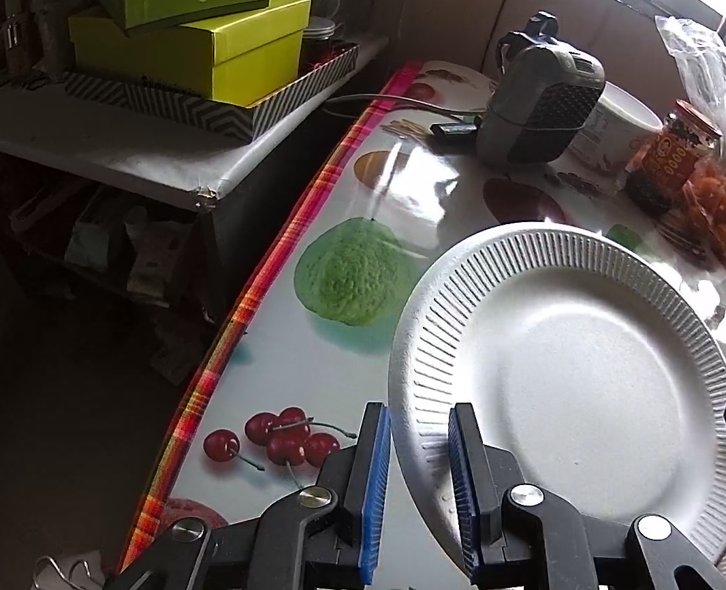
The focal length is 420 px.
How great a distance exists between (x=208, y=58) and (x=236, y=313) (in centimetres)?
23.1

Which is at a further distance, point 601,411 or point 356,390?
point 356,390

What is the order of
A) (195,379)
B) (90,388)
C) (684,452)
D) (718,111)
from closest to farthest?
(684,452), (195,379), (718,111), (90,388)

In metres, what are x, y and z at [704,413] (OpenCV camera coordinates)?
(0.157, 0.055, 0.141)

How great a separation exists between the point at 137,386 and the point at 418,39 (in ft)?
2.787

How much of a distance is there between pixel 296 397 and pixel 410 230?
0.152m

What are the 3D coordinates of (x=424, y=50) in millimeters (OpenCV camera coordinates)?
(89, -402, 598)

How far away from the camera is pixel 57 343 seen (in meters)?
0.806

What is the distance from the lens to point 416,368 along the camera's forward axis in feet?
0.434

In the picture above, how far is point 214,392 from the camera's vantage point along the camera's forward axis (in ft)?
0.703

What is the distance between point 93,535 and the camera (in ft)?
1.938

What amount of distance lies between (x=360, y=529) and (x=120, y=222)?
2.043 feet

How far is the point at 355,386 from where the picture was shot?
227 millimetres

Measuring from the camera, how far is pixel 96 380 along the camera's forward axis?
0.777 meters

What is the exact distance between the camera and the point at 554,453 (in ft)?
0.432

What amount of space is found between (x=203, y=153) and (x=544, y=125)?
30.4 cm

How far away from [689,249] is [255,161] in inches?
18.78

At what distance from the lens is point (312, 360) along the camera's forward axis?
0.233 meters

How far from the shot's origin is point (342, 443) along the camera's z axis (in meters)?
0.207

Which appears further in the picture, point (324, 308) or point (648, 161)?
point (648, 161)

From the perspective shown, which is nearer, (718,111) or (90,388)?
(718,111)

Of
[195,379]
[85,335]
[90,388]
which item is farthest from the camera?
[85,335]

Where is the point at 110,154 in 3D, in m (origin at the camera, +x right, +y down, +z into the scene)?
(-0.243, -0.132, 0.331)
